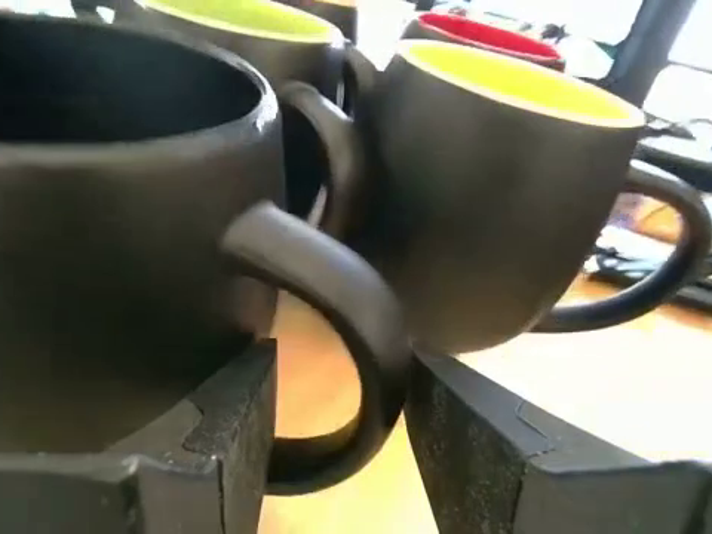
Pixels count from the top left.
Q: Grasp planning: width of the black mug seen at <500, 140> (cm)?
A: 11.5 cm
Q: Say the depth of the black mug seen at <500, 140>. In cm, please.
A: 13.9 cm
